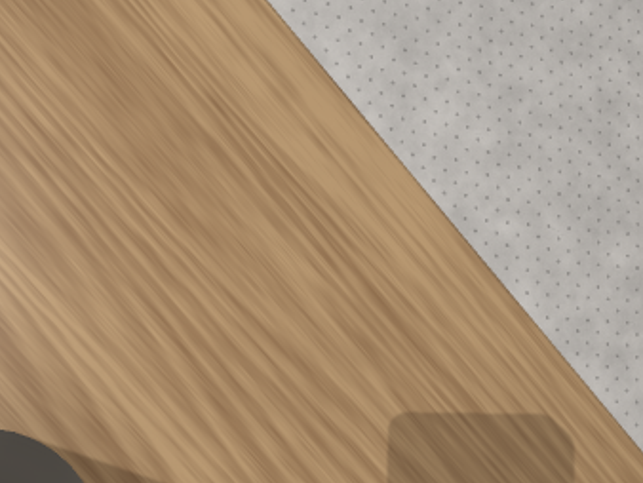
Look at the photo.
| d(the surface at (535,295), the surface at (238,468)) | 37.4 inches. |
| d(the surface at (198,316), the surface at (65,407)) | 2.2 inches. |
| d(the surface at (339,270), the surface at (594,255)) | 38.7 inches. |
